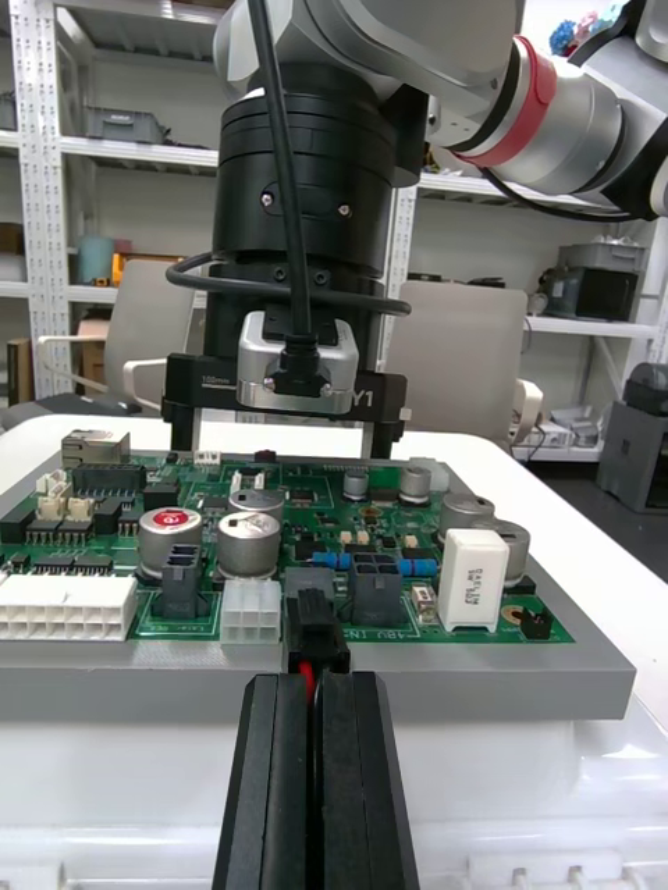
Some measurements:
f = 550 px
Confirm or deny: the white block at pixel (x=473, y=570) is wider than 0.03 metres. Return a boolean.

False

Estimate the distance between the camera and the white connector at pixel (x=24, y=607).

0.129 metres.

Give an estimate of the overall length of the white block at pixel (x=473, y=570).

0.025 metres.

